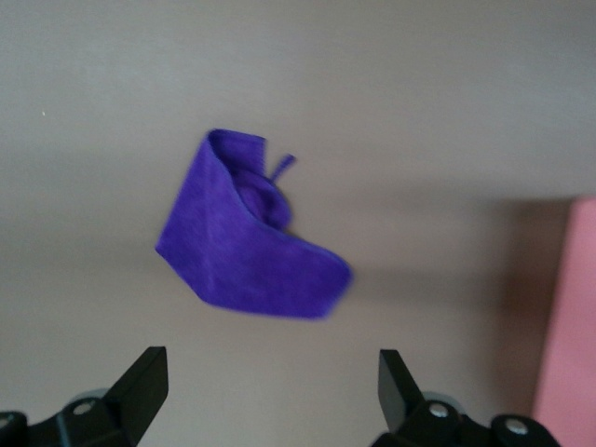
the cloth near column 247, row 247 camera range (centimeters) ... 31
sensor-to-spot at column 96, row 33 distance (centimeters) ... 31
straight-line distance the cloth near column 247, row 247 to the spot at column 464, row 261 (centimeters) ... 20
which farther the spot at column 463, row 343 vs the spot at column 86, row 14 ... spot at column 463, row 343
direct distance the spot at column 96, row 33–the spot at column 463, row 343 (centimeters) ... 45
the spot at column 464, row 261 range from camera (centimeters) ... 34
